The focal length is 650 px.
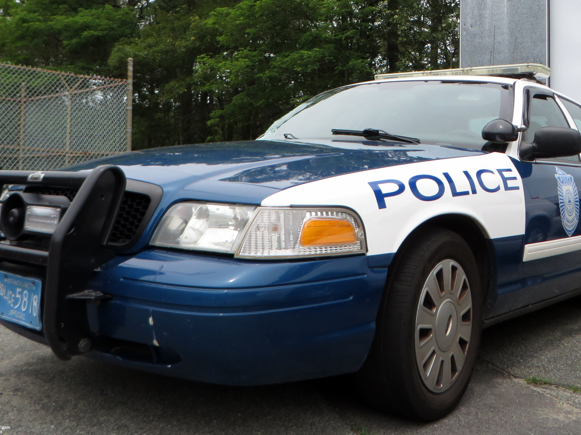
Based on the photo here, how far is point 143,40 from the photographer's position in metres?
23.7

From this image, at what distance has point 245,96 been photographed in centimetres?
1886

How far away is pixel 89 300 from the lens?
6.90ft

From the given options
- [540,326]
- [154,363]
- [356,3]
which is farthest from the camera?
[356,3]

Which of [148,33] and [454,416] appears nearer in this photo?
[454,416]

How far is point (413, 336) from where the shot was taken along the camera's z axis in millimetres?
2336

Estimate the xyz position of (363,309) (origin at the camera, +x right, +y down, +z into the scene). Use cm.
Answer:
(24, 31, 218)

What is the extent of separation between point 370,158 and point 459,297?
26.2 inches

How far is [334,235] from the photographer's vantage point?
7.00 ft

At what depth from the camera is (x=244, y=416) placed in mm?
2473

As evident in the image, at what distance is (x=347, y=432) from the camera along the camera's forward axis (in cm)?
234

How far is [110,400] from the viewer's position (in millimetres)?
2613

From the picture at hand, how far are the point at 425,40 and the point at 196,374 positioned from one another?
632 inches

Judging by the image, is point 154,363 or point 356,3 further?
point 356,3

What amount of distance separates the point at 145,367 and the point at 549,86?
6.31 meters

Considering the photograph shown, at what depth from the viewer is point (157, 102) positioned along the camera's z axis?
2659 cm

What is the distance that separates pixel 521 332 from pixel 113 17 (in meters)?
23.3

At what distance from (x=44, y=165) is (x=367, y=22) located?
11.2 metres

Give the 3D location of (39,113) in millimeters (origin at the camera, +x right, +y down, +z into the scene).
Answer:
(-3379, -1398, 8889)

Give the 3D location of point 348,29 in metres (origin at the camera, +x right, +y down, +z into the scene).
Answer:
(1.55, -4.97, 17.18)

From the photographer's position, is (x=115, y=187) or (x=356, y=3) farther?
(x=356, y=3)

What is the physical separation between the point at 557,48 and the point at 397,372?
5924mm

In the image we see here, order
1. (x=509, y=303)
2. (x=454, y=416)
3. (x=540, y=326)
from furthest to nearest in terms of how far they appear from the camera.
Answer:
(x=540, y=326), (x=509, y=303), (x=454, y=416)
